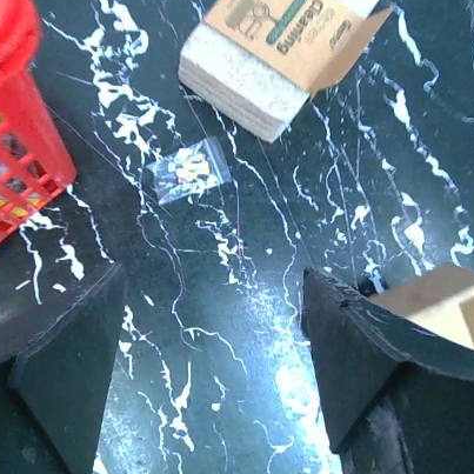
In this image, how far are the gripper's fingertips from the cardboard @ column 272, row 11 in cm? A rough figure will do. 26 centimetres
